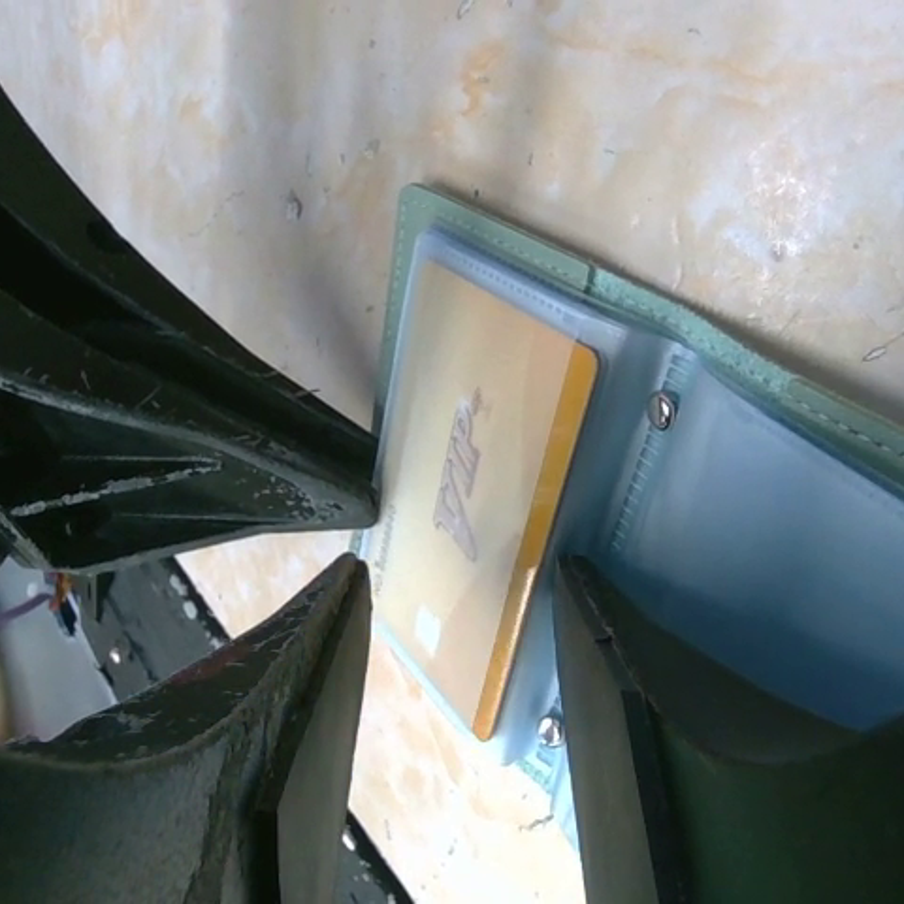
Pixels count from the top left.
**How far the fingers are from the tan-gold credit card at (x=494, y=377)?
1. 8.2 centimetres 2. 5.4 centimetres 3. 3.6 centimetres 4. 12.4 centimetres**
3

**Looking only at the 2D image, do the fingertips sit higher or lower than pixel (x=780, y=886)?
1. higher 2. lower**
1

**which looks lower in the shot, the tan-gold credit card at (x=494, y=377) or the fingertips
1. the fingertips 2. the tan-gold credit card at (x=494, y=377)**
1

